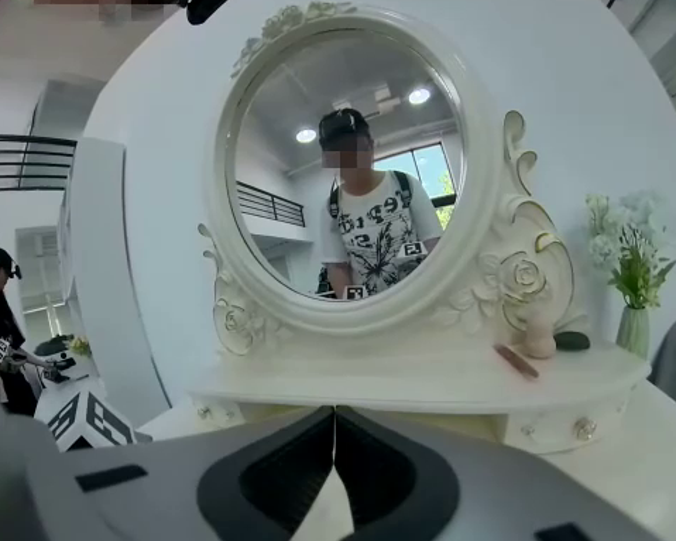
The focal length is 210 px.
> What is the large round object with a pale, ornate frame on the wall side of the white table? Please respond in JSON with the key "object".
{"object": "mirror"}
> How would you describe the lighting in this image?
The scene is brightly and fairly evenly lit.
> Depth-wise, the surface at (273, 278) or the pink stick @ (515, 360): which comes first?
pink stick @ (515, 360)
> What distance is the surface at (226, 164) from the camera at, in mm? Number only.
426
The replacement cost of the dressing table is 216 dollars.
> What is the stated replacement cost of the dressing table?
216 dollars
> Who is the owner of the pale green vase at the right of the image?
Cannot be determined from the photo.
